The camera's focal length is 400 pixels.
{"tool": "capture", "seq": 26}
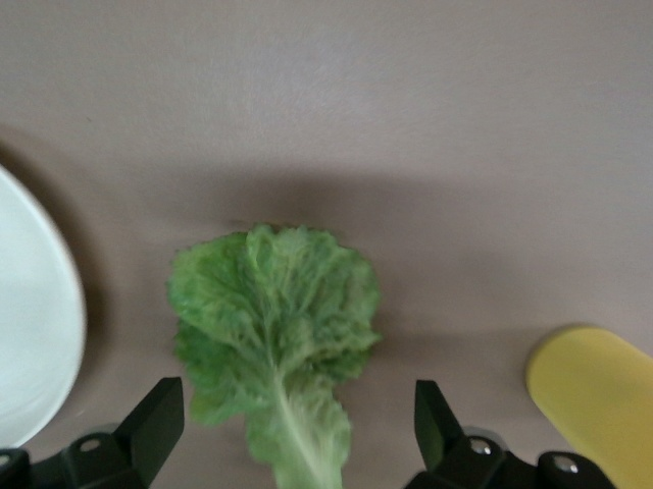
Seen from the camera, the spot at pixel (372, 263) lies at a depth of 22.4 centimetres.
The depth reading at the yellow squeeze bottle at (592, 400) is 19.1 centimetres.
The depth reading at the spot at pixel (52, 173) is 20.5 centimetres.
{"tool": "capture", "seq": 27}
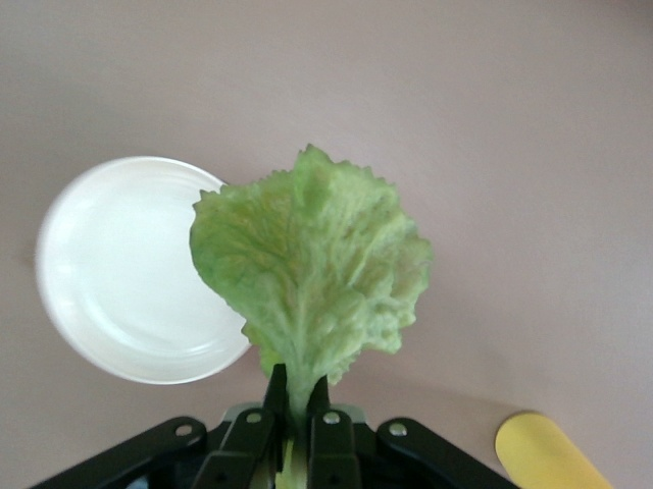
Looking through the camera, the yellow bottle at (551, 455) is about 31.9 centimetres away.
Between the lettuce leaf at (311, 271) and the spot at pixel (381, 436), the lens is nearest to the spot at pixel (381, 436).
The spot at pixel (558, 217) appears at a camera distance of 34.8 centimetres.
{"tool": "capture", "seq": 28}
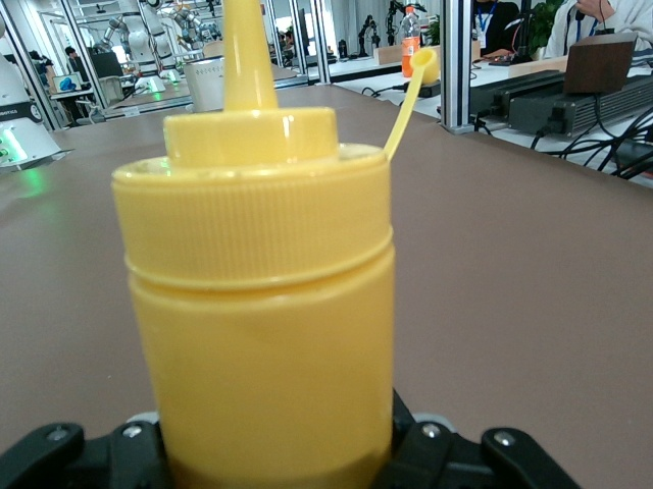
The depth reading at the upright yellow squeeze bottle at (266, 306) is 7.9 centimetres.
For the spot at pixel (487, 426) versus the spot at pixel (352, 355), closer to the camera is the spot at pixel (352, 355).
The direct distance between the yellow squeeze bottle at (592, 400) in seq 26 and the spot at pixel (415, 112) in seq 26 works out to 16.8 centimetres.
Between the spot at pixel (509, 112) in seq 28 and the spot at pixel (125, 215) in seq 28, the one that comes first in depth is the spot at pixel (125, 215) in seq 28.
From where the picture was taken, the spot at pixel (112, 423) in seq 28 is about 23.9 centimetres away.
